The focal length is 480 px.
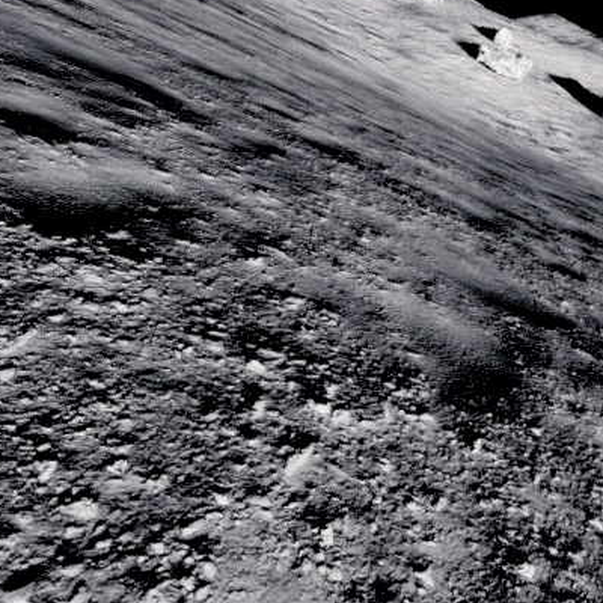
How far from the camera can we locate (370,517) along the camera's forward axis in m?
1.50

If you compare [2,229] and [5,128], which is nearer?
[2,229]

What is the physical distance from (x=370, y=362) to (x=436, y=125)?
14.5 meters

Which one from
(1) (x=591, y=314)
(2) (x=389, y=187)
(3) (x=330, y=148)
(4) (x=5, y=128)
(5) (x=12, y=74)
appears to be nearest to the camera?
(4) (x=5, y=128)

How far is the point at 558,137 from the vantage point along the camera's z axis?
2993 centimetres

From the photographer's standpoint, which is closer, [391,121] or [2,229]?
[2,229]

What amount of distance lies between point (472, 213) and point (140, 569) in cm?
625

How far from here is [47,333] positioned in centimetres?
155

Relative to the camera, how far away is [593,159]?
28916mm

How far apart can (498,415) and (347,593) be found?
145cm

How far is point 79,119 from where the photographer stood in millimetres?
3211

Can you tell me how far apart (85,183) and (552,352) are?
3226mm

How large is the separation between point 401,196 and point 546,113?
106 feet

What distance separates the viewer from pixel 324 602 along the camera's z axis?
1200 millimetres

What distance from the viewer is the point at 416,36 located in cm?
3305

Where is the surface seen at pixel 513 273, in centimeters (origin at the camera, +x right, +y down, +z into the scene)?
(208, -25, 482)

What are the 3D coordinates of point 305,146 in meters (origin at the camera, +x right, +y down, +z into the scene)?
(0.04, -1.68, 5.48)

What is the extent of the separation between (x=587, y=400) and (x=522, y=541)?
66.2 inches

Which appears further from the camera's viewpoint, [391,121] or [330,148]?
[391,121]

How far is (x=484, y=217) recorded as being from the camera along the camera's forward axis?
658 cm

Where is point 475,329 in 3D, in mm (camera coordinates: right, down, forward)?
(1147, 196, 3203)

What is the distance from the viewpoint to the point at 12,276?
1.71 meters

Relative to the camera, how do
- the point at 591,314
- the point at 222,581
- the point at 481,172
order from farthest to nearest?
the point at 481,172 → the point at 591,314 → the point at 222,581
